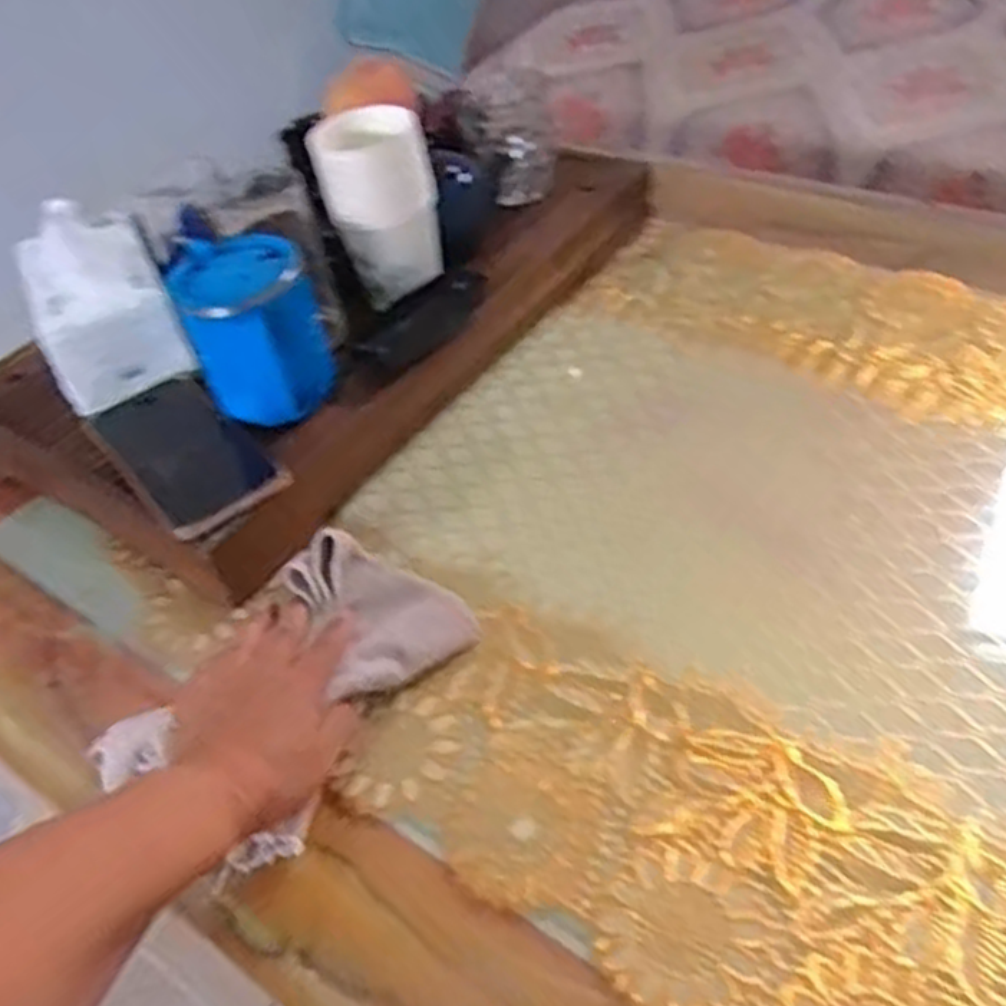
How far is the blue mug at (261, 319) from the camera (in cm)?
68.0
